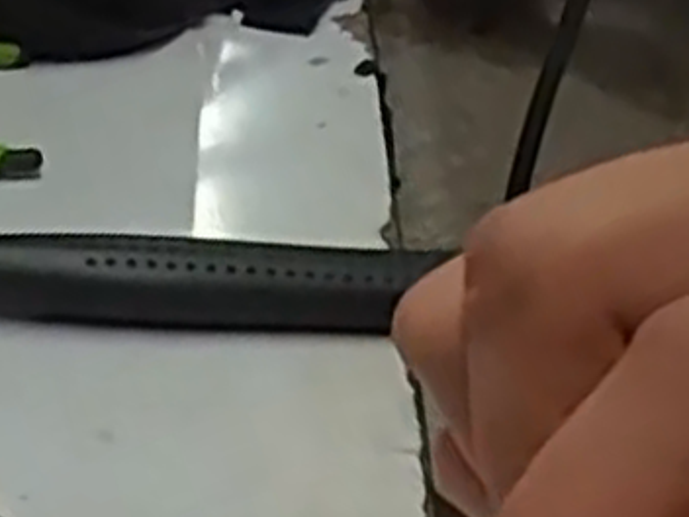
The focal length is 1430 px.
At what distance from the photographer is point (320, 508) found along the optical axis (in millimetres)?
279

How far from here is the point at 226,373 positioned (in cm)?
31.0

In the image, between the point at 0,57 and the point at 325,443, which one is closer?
the point at 325,443

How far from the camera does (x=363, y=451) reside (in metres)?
0.29

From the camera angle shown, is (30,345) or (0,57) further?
(0,57)

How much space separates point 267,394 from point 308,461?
2.2 cm

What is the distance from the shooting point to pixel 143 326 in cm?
31.5

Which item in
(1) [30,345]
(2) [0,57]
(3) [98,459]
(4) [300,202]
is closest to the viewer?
(3) [98,459]

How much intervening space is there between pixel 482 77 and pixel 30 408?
1902 mm

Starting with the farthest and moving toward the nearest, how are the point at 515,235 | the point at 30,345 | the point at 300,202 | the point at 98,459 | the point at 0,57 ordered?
the point at 0,57 → the point at 300,202 → the point at 30,345 → the point at 98,459 → the point at 515,235

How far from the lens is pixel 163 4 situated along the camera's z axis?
454 millimetres

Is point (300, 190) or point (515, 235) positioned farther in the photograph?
point (300, 190)

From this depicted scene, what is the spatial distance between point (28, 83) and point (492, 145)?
1.68 meters

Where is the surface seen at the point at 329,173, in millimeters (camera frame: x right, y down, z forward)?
(-4, -24, 399)

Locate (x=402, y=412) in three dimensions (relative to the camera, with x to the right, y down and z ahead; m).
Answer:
(0.012, 0.032, 0.305)

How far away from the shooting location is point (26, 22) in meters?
0.43

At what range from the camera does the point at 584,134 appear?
2.33 metres

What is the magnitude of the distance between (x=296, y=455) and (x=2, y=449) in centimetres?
5.8

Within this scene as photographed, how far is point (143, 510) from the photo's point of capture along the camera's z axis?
27.3 centimetres

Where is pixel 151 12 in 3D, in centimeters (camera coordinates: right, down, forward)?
(-6.2, -7.9, 45.3)

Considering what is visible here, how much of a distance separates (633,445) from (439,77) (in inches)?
78.70

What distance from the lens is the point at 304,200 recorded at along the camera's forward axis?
38.5 centimetres

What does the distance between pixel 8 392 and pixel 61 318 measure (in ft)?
0.09
